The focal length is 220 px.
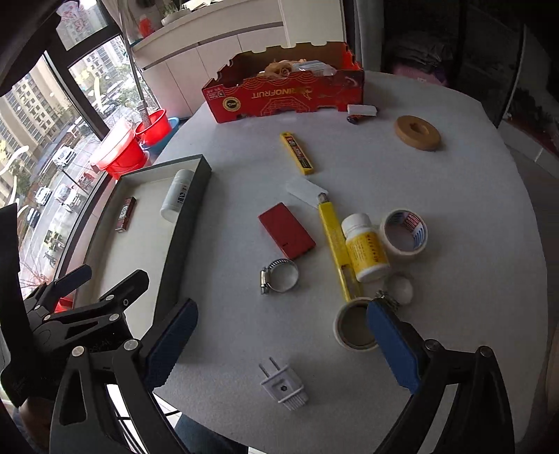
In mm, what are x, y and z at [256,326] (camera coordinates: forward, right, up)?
(204, -26, -88)

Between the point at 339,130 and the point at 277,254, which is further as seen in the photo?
the point at 339,130

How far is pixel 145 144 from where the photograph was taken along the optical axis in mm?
1229

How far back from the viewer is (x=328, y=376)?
0.170 metres

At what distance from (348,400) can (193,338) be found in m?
0.175

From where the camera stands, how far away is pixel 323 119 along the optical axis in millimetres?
331

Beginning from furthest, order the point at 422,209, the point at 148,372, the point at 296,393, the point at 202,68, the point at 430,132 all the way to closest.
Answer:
1. the point at 202,68
2. the point at 430,132
3. the point at 422,209
4. the point at 296,393
5. the point at 148,372

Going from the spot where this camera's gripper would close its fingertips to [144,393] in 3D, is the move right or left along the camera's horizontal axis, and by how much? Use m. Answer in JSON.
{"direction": "left", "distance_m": 0.043}

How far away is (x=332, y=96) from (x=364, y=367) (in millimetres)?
395

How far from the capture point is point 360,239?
19.0cm

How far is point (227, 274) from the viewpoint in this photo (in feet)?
0.770

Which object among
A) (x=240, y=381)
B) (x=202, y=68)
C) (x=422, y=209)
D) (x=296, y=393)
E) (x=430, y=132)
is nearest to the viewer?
(x=296, y=393)

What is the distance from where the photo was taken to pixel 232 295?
0.733 feet

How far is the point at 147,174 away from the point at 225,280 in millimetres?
259

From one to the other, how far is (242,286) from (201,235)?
3.63 inches

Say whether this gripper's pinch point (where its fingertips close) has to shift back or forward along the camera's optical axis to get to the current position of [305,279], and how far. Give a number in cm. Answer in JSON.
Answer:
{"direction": "forward", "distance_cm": 8.8}

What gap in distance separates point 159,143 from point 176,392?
5.152 feet

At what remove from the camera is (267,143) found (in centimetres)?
32.4

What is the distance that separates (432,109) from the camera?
12.25 inches

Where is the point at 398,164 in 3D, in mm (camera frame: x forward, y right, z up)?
(261, 166, 106)

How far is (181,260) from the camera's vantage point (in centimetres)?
24.2

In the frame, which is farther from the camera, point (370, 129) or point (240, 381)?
point (370, 129)

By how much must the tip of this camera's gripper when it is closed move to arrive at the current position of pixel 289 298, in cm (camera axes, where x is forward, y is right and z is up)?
(8.2, 0.6, -2.3)

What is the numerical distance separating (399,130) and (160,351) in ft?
1.247

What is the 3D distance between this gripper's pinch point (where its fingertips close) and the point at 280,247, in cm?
10.2

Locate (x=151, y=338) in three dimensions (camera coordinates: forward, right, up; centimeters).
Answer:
(7.0, -5.4, -4.1)

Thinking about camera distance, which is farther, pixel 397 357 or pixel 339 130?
pixel 339 130
